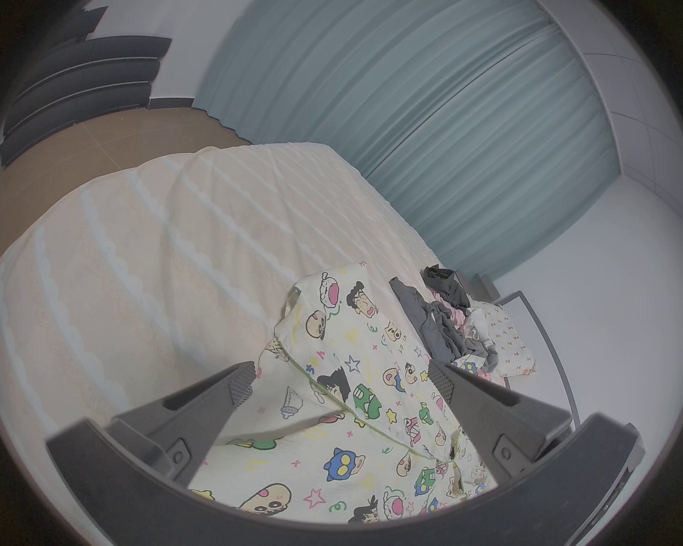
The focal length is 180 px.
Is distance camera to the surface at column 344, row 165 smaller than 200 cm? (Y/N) Y
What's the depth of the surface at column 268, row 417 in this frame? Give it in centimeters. 13.4 cm
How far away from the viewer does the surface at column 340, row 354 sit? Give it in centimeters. 23.3 cm
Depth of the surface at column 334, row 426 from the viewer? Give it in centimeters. 16.3 cm
